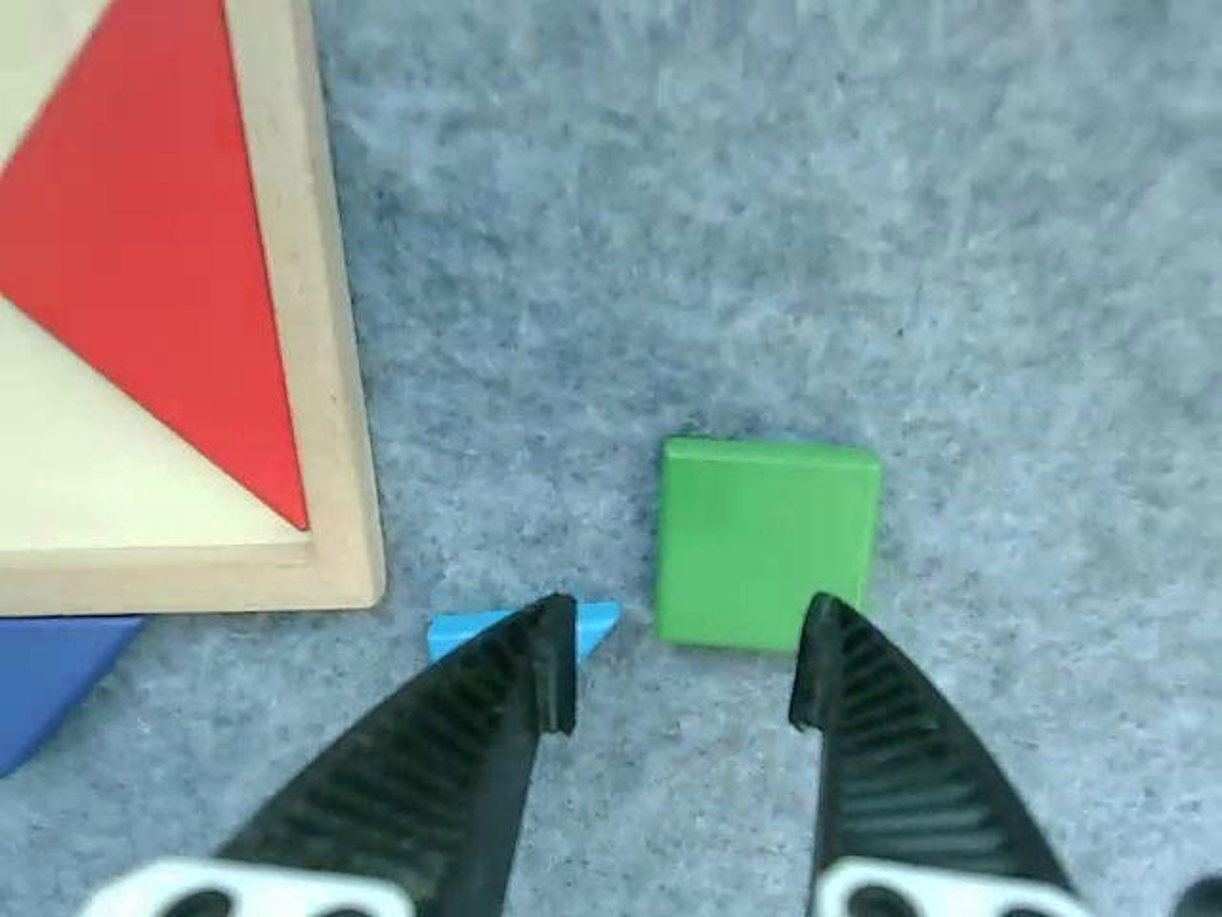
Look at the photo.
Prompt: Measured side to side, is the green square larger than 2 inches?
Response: Nope.

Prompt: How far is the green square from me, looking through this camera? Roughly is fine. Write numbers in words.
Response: Six inches.

